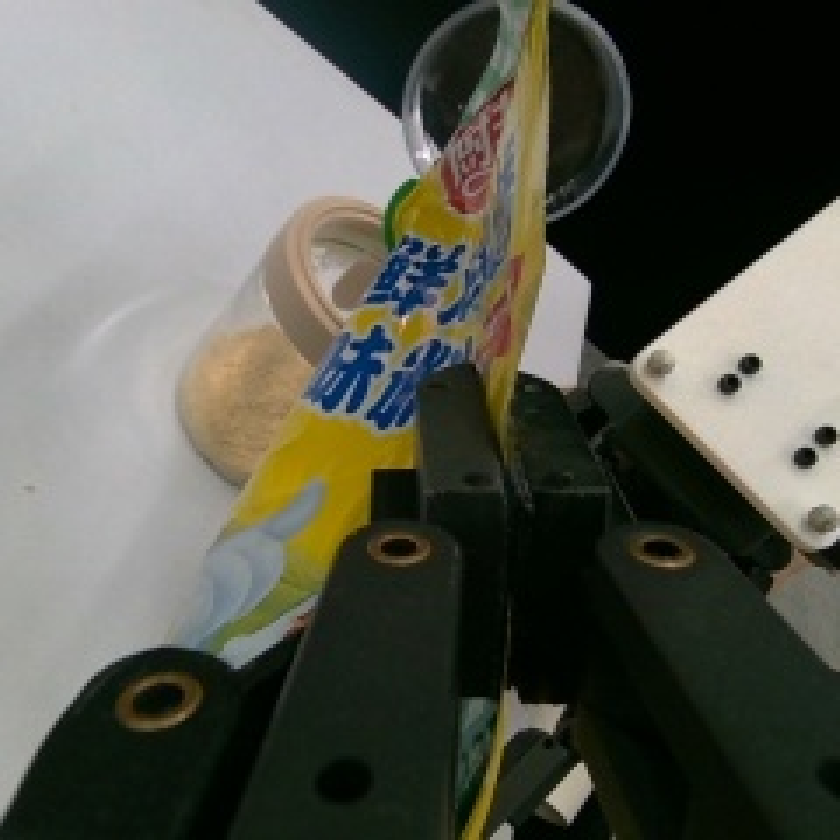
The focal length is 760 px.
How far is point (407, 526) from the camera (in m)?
0.08
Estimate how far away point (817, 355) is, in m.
0.16
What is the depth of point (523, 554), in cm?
8.3
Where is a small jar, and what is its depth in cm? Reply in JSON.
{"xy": [264, 344], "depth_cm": 25.7}
